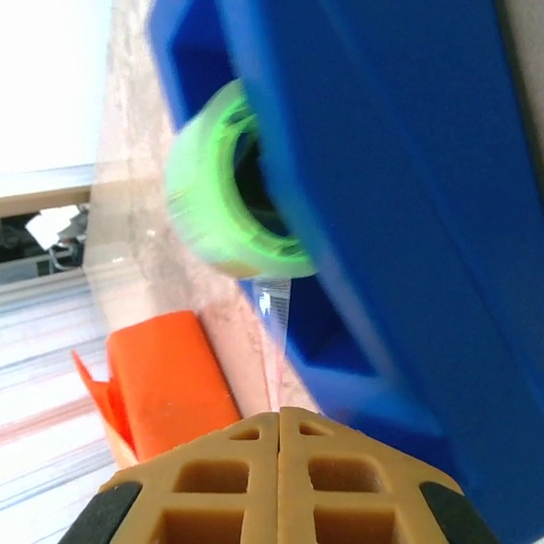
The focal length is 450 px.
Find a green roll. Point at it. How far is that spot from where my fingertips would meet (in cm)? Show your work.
Where the fingertips would meet: pixel (282, 430), depth ~ 9.4 cm
Green roll: pixel (231, 193), depth ~ 8.3 cm
Ahead = object depth - fingertip depth = 8.3 - 9.4 = -1.1 cm
Right of the fingertips ~ -1.0 cm
Down from the fingertips ~ -4.8 cm
Distance = sqrt(ahead**2 + right**2 + down**2) = sqrt((-1.1)**2 + (-1.0)**2 + (-4.8)**2) = 5.0 cm
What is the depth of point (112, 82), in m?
0.407
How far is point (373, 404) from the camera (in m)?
0.101
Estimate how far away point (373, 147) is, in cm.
8.1
